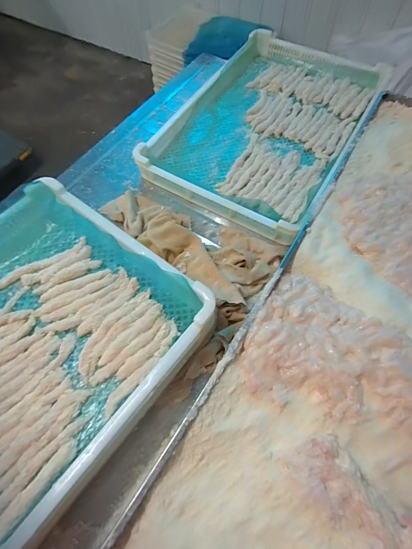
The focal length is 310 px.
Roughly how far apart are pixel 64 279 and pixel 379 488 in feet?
1.697

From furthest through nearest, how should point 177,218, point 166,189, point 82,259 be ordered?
point 166,189 > point 177,218 > point 82,259

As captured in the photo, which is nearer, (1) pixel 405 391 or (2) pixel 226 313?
(1) pixel 405 391

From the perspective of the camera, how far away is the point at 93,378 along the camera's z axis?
42.6cm

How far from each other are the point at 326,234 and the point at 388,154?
24.1 cm

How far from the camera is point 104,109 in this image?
243.7 cm

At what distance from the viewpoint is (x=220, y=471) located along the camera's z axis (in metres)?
0.391

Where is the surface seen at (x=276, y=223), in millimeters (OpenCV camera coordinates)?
(131, -94, 572)

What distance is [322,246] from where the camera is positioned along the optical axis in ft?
1.734

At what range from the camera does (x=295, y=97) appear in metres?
0.799

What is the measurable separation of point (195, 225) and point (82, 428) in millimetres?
407

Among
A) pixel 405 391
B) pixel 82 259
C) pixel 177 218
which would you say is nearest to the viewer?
pixel 405 391

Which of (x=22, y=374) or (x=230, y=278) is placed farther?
(x=230, y=278)

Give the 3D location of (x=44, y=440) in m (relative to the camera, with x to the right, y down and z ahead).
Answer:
(-0.202, 0.208, 0.386)

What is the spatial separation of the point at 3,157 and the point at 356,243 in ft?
6.207

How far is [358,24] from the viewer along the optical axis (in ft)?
5.249

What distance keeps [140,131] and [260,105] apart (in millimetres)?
310

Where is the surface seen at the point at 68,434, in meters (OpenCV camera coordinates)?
(-0.175, 0.204, 0.392)

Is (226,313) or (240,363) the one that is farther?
(226,313)

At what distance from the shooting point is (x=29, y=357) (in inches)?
17.36

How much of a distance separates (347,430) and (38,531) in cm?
37.7

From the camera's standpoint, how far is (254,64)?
88.7cm

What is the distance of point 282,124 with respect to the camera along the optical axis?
0.745 m
